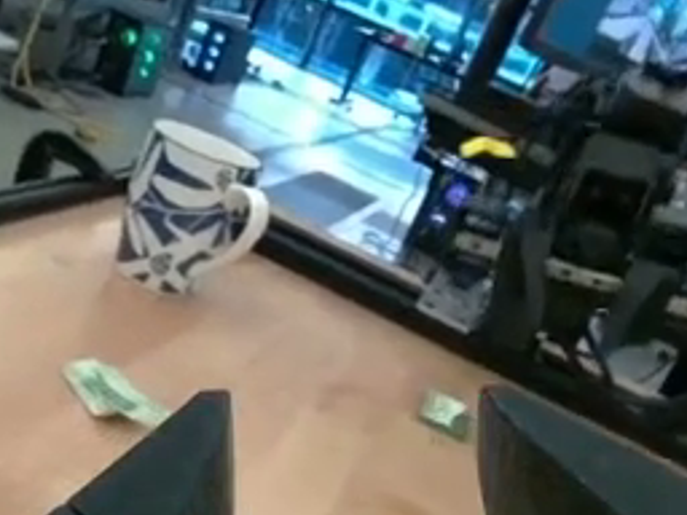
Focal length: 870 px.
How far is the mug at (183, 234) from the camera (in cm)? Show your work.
Physical size ≈ 11.8 cm
Endpoints: (158, 291), (226, 140)
Size in the image = √((226 - 158)² + (291 - 140)²) = 166 px
Distance = focal length × physical size / size in the image = 870 × 11.8 / 166 = 61.8 cm
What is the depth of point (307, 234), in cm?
86.9
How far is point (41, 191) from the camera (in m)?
0.680
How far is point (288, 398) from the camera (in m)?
0.550
